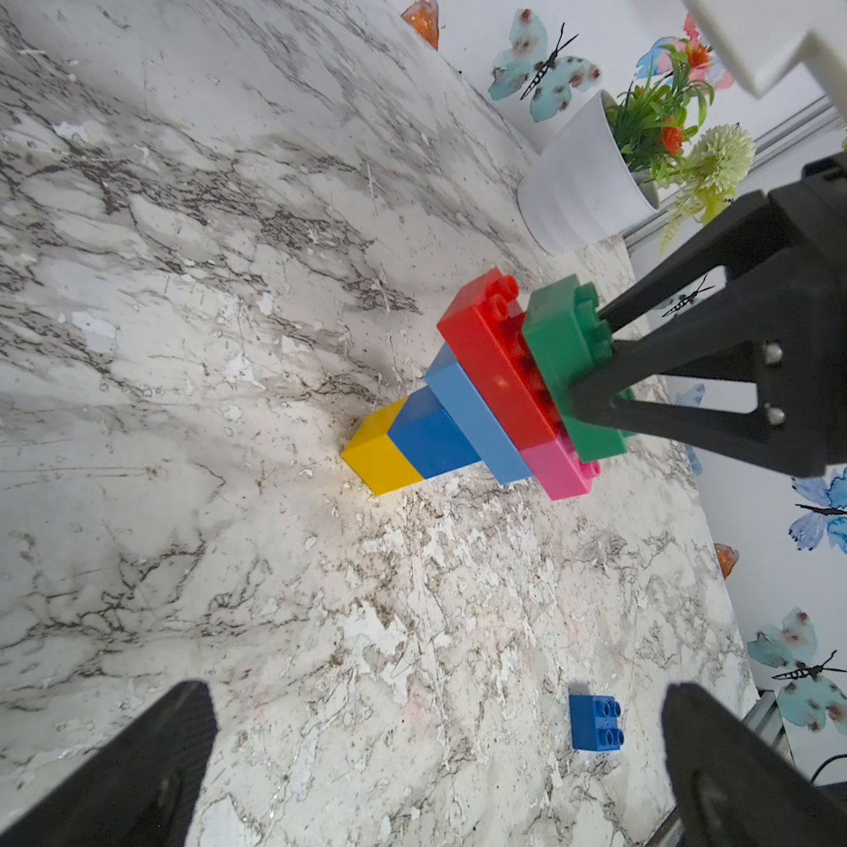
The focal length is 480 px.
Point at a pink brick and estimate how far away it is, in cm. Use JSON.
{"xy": [566, 478], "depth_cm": 19.7}
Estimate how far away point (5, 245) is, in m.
0.18
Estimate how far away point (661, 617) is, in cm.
47.8
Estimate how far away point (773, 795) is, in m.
0.06
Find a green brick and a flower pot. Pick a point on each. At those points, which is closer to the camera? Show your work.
Green brick: pixel (566, 333), depth: about 15.8 cm
Flower pot: pixel (580, 198), depth: about 48.5 cm
Depths: 15.8 < 48.5
Closer: green brick
